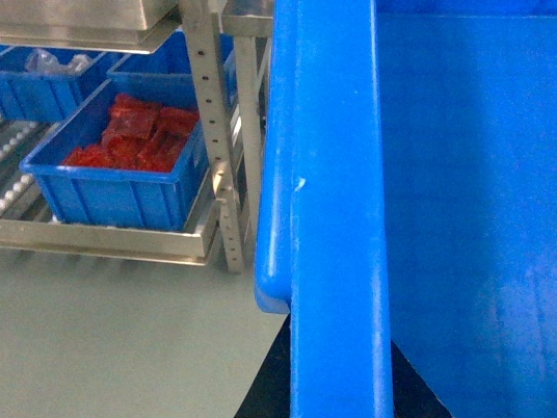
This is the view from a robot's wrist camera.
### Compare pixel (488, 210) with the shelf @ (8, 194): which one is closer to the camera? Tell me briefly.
Pixel (488, 210) is the nearer one.

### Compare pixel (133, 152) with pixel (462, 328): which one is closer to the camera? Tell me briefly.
Pixel (462, 328) is the nearer one.

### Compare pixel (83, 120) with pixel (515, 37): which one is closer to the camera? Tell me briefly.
Pixel (515, 37) is the nearer one.

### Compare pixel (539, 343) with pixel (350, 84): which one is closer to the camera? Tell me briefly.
Pixel (350, 84) is the nearer one.

